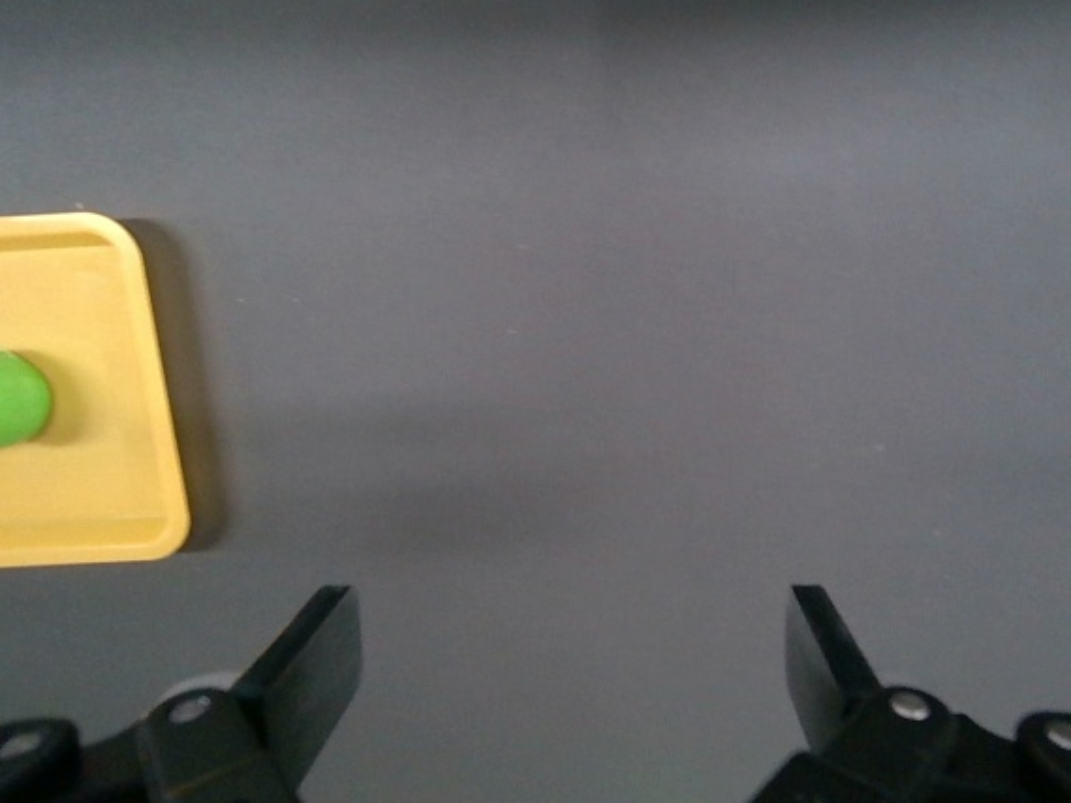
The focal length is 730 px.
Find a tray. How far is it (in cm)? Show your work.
Location: (93, 465)
Edges: (95, 215), (95, 563)
Size in pixels = 563 − 215 = 348 px
Actual size ≈ 26.9 cm
Depth = focal length × actual size / size in pixels = 730 × 26.9 / 348 = 56.4 cm
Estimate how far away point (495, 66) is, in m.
0.511
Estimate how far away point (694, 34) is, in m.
0.504
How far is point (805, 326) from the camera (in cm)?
53.9
